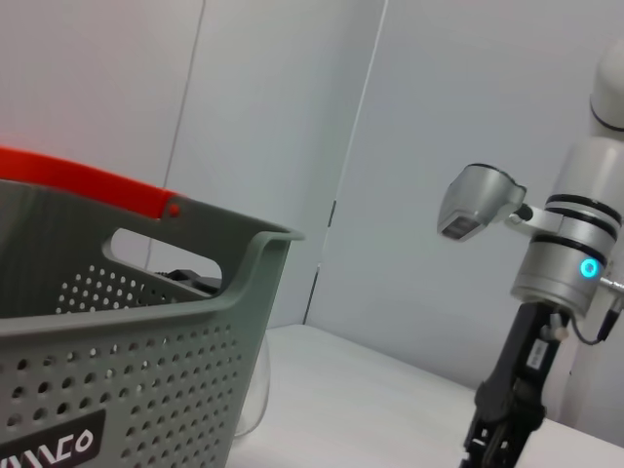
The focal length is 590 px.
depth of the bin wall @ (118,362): 245 millimeters
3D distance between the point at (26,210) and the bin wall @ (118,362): 269 millimeters
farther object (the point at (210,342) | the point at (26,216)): the point at (26,216)
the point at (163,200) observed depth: 443 millimeters
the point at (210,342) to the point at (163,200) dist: 172 millimeters
